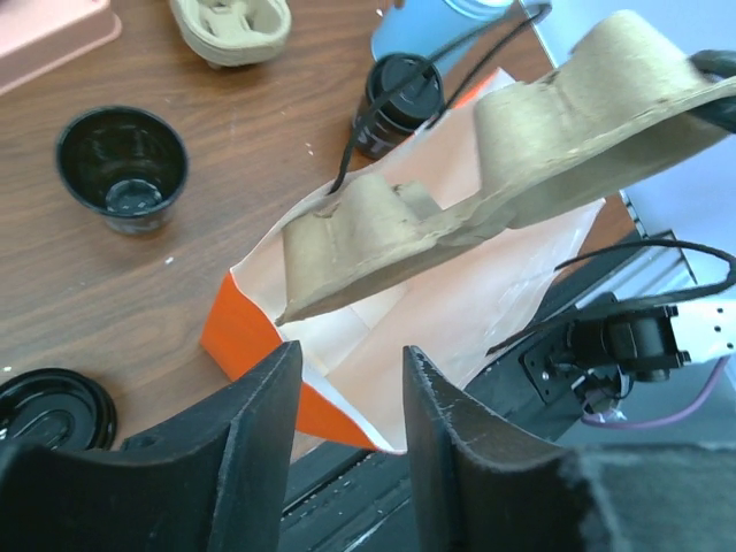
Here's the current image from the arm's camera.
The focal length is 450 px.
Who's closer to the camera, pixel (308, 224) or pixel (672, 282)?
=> pixel (308, 224)
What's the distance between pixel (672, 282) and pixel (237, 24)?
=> 73.0 centimeters
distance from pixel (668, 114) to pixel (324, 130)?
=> 44.5 centimeters
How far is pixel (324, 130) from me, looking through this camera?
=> 52.1 centimeters
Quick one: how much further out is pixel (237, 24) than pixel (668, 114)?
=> 35.9 centimeters
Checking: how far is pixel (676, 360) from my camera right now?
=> 45.0 centimeters
